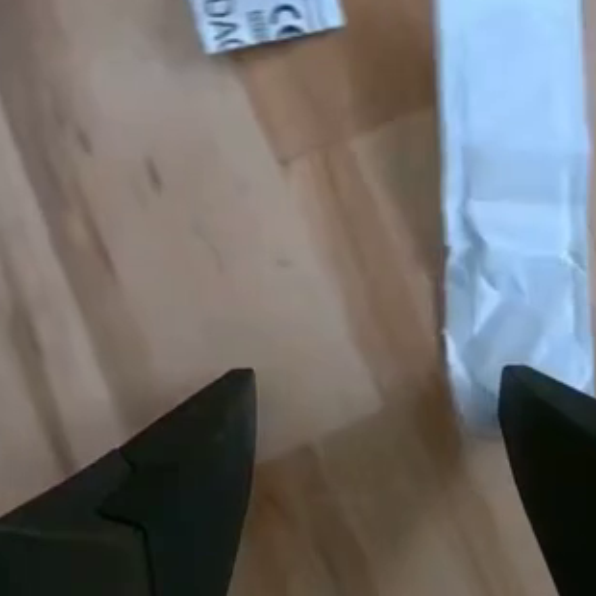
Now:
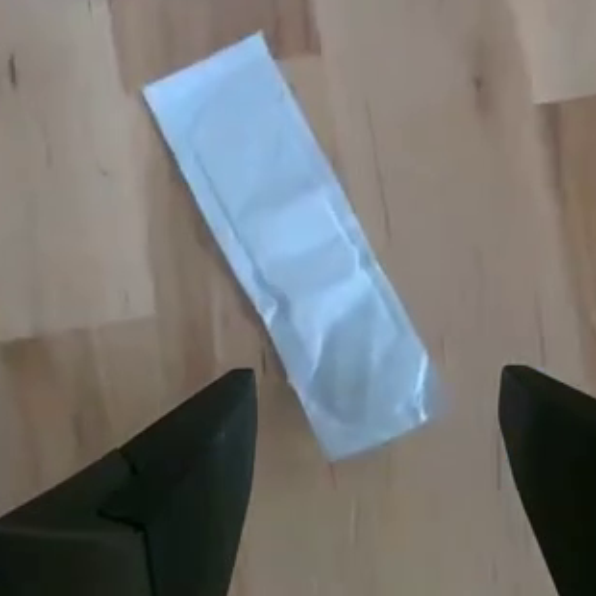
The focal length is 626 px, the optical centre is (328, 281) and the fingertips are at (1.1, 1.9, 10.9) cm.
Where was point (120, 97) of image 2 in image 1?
[279, 175]
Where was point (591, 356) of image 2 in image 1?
out of view
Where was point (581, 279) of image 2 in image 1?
out of view
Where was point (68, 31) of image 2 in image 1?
[204, 119]
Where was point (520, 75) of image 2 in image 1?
out of view
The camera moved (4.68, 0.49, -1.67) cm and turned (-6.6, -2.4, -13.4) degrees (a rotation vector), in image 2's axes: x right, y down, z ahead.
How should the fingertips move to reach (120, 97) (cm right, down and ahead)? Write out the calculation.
Same point in image 1: (279, 175)
Lens distortion: small
Without the rotation = (279, 175) rotated by (6.6, 2.4, 13.4) degrees = (339, 94)
Disparity in x = 339 − 120 = 219 px
Pixels from centre = 339 − 328 = 11 px
Depth = (focal length × move right − pixels from centre × move ahead) / disparity = (626 × 4.68 − 11 × (-1.67)) / 219 = (2929.68 − (-18.37)) / 219 = 2948.05 / 219 = 13.5 cm
Right of the camera = (x − centre x) × depth / focal length = (120 − 328) × 13.5 / 626 = -4.5 cm
Down from the camera = (y − centre y) × depth / focal length = (97 − 281) × 13.5 / 626 = -4.0 cm
From the fingertips = (right, down, depth) − fingertips = (-4.5, -4.0, 13.5) − (1.1, 1.9, 10.9) = (-5.6, -5.9, 2.6) cm
If I closed now, would that point be between the fingertips? no
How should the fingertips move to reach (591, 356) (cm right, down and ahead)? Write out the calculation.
Same point in image 1: out of view, so can't triangulate
Depth by eye ≈ 13.4 cm
Right of the camera = (x − centre x) × depth / focal length = (591 − 328) × 13.4 / 626 = 5.6 cm
Down from the camera = (y − centre y) × depth / focal length = (356 − 281) × 13.4 / 626 = 1.6 cm
From the fingertips = (right, down, depth) − fingertips = (5.6, 1.6, 13.4) − (1.1, 1.9, 10.9) = (4.5, -0.3, 2.5) cm
If I closed now, would that point be between the fingertips? no
